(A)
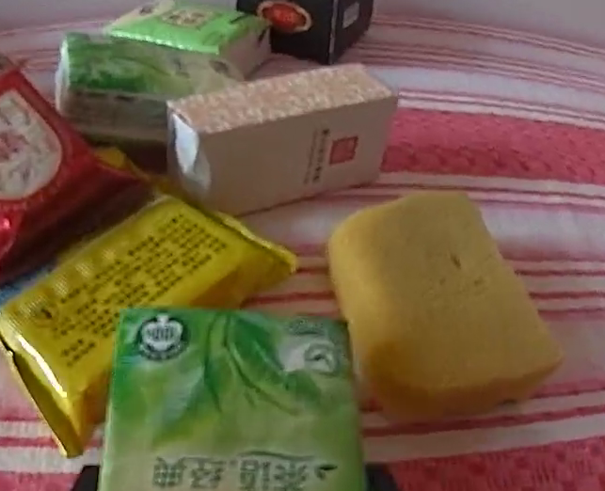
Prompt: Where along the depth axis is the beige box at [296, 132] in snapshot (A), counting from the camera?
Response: 0.177 meters

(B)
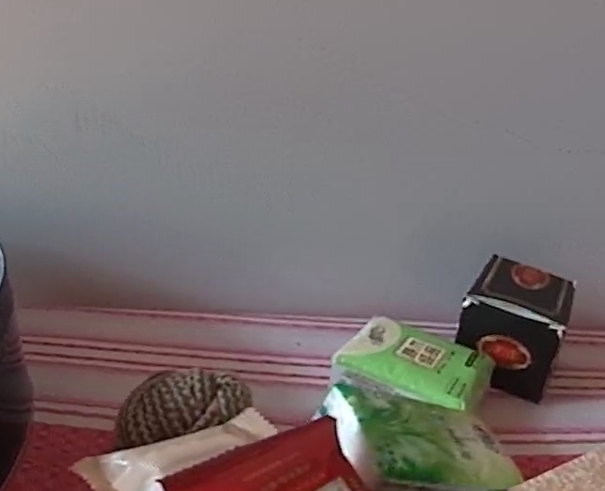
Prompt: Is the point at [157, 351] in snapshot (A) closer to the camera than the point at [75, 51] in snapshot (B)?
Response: yep

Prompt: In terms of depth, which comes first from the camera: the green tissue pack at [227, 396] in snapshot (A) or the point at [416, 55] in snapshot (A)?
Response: the green tissue pack at [227, 396] in snapshot (A)

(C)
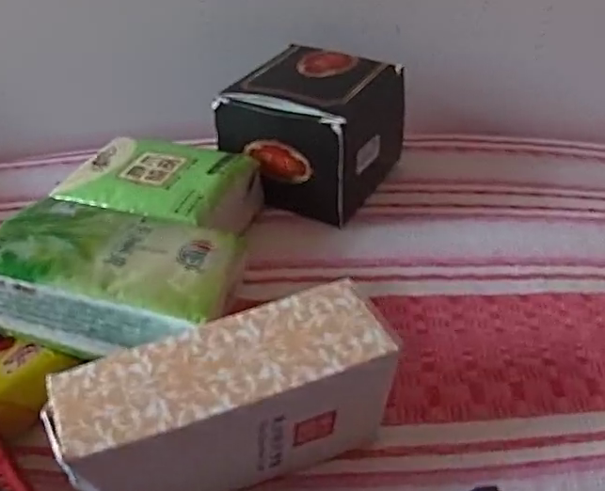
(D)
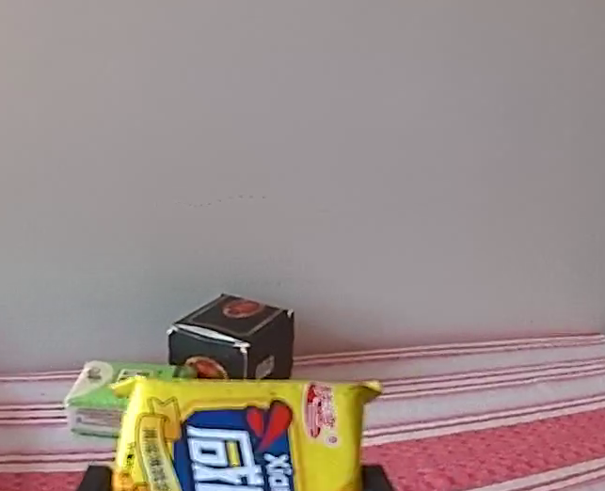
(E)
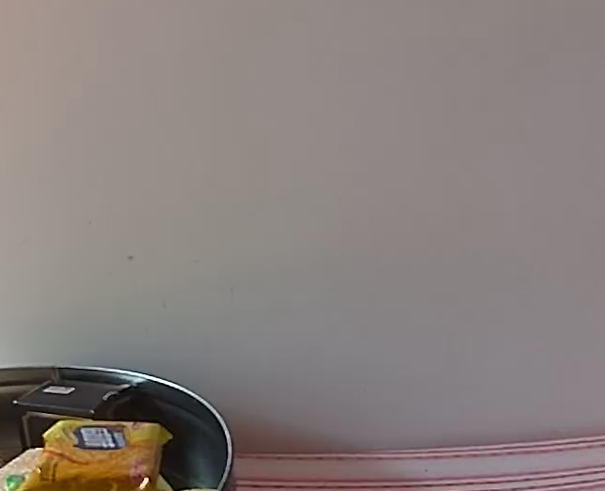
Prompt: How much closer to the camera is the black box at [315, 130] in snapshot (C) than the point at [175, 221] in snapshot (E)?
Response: 0.160 meters

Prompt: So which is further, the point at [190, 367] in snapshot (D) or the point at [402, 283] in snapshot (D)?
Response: the point at [402, 283] in snapshot (D)

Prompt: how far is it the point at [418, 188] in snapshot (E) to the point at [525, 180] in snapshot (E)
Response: 0.079 meters

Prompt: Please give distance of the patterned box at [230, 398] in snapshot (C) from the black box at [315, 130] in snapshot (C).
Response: 0.121 meters

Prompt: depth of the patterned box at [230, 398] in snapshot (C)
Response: 0.116 meters

